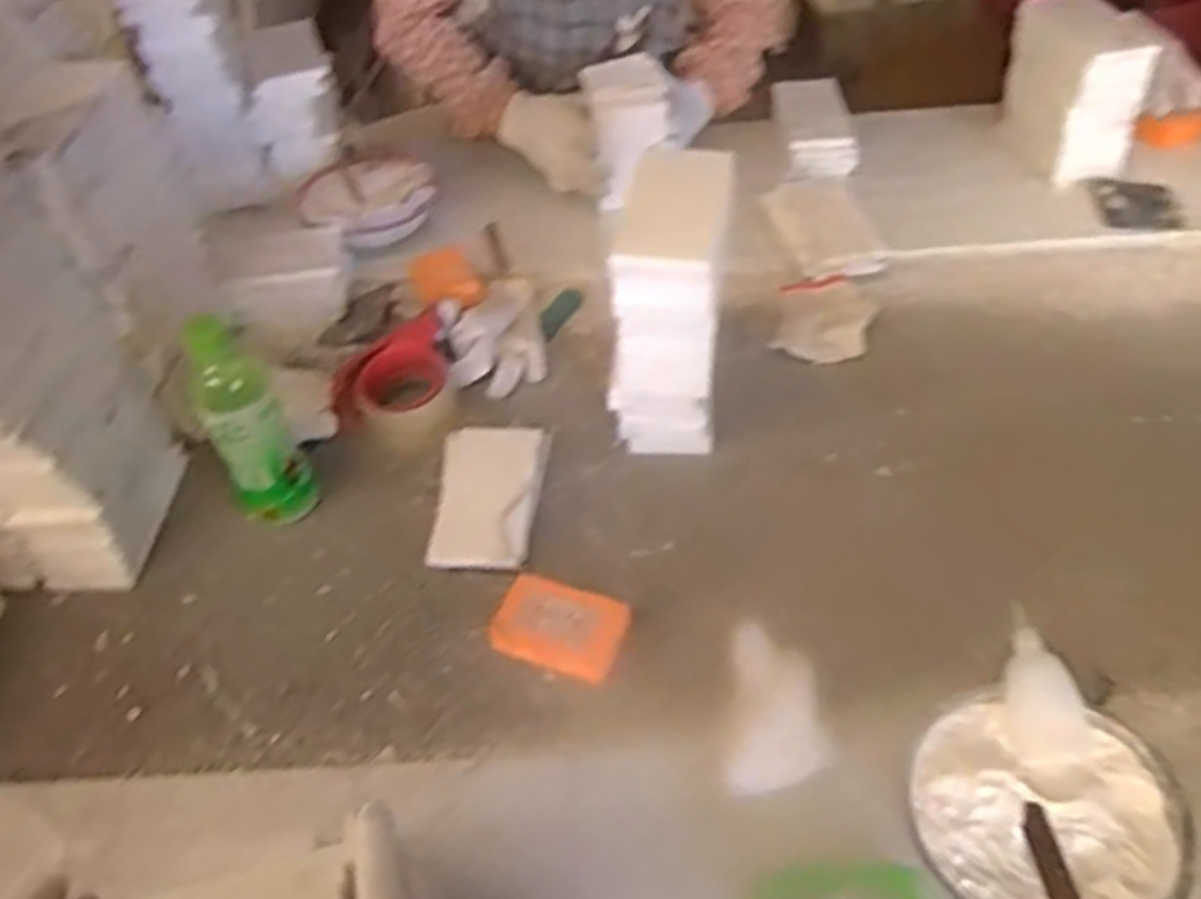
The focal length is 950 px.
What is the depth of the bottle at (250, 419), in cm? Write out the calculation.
Edges: (193, 315), (296, 521)
Actual span ≈ 19.0 cm
Apparent span = √((296 − 193)² + (521 − 315)²) = 230 px
Depth = focal length × actual span ÷ apparent span = 950 × 19.0 ÷ 230 = 78.5 cm
